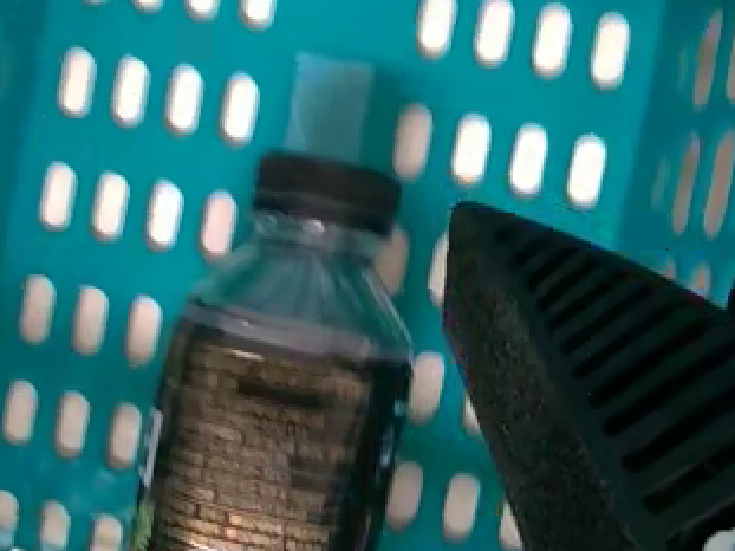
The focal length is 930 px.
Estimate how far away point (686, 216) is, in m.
0.251
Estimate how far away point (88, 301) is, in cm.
30.4
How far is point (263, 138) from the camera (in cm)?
29.4
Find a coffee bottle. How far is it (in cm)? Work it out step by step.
Pixel: (265, 511)
Endpoints: (143, 452), (384, 503)
Apparent span = √((384 − 143)² + (503 − 452)²) = 246 px
True span ≈ 6.4 cm
Distance = focal length × true span / apparent span = 930 × 6.4 / 246 = 24.2 cm
